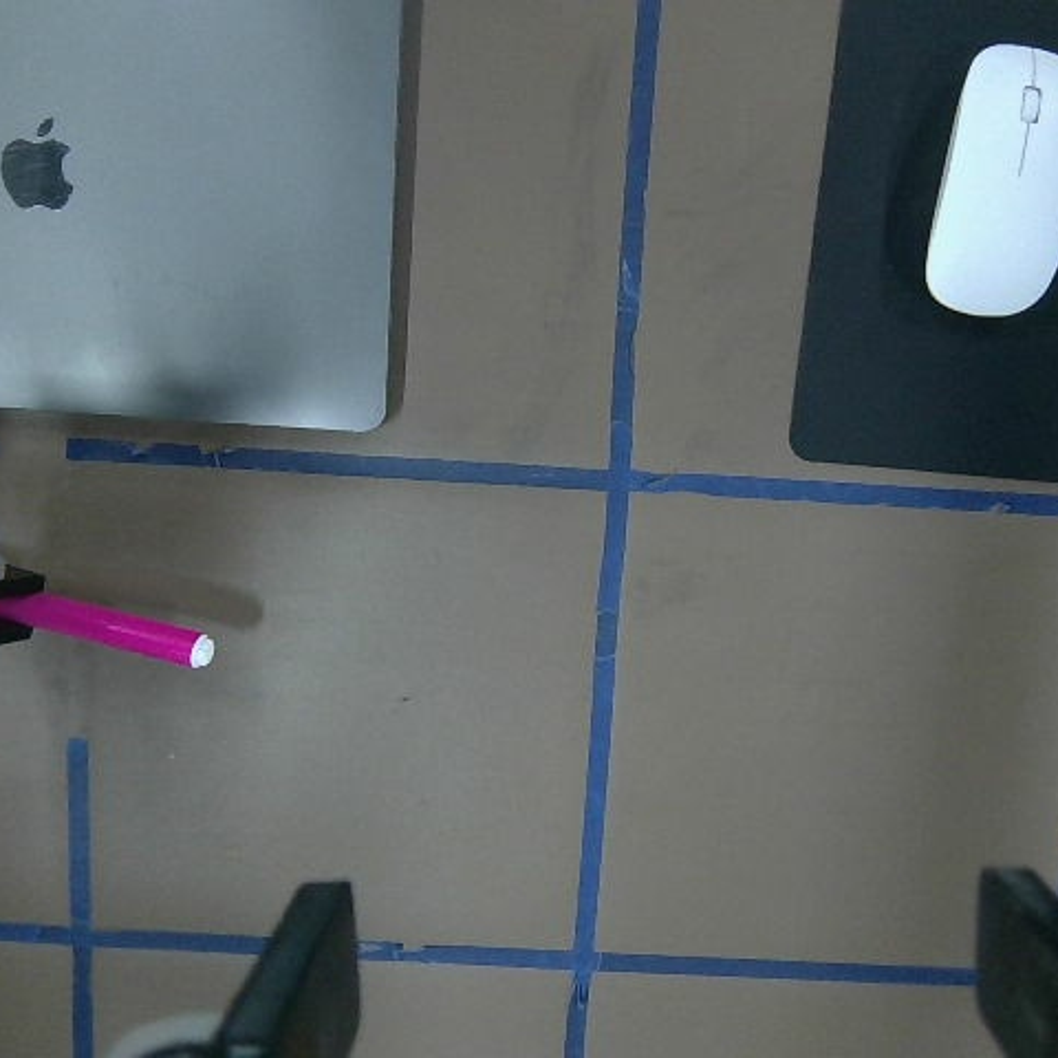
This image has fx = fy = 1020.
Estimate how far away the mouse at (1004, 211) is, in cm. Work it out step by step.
True size ≈ 11.2 cm
Edge pixels: (981, 315), (1041, 48)
Apparent size = √((1041 - 981)² + (315 - 48)²) = 274 px
Depth = focal length × true size / apparent size = 1020 × 11.2 / 274 = 41.7 cm
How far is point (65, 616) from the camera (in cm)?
43.3
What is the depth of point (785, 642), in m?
0.484
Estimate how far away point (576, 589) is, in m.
0.477
